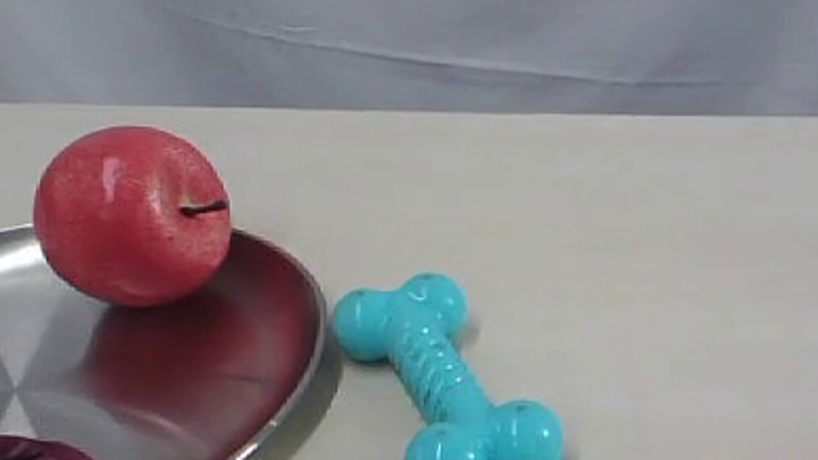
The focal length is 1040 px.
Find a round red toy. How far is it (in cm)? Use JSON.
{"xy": [133, 228], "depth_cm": 45.3}
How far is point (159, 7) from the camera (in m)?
0.996
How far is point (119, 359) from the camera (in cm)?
46.0
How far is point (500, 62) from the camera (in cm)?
102.2
